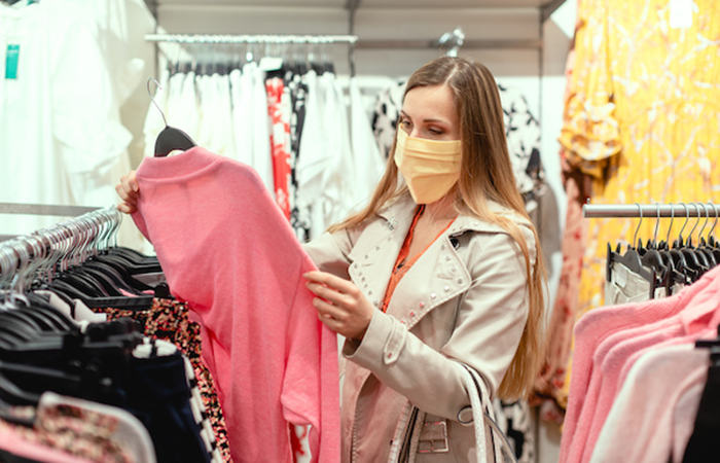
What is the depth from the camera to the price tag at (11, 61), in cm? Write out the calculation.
Edges: (13, 44), (10, 79)
Physical size across the line of sight ≈ 9.7 cm
Apparent size = √((13 − 10)² + (79 − 44)²) = 35 px
Focal length ≈ 600 px
Depth = focal length × physical size ÷ apparent size = 600 × 9.7 ÷ 35 = 166.3 cm
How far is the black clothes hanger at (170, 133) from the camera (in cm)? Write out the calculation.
Edges: (148, 78), (191, 148)
Physical size across the line of sight ≈ 15.7 cm
Apparent size = √((191 − 148)² + (148 − 78)²) = 82 px
Depth = focal length × physical size ÷ apparent size = 600 × 15.7 ÷ 82 = 114.9 cm
